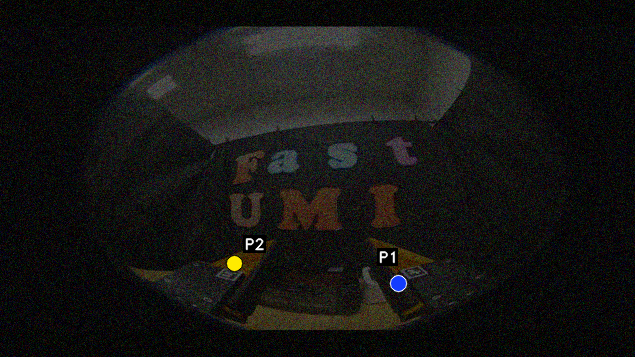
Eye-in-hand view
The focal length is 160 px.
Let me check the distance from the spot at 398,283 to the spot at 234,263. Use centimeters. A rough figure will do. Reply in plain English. It's about 11 cm.
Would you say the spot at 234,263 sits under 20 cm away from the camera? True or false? True.
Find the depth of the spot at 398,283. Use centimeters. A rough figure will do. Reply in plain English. About 6 cm.
